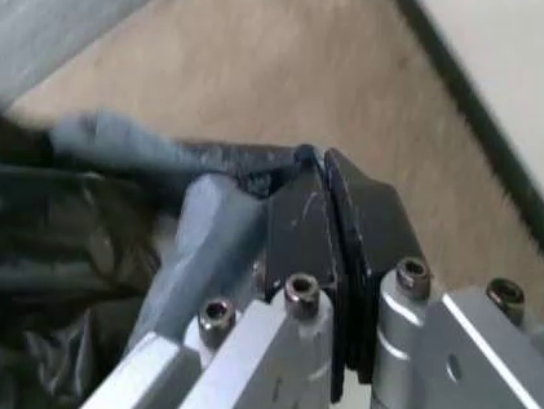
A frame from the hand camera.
quick q: the spot at (380, 36) under 1.2 metres from the cam? (yes/no) yes
quick q: the spot at (128, 75) under 0.4 metres from the cam? (yes/no) no
quick q: the spot at (477, 69) under 1 metre from the cam? (yes/no) yes
quick q: the spot at (26, 16) under 0.3 metres from the cam? (yes/no) no
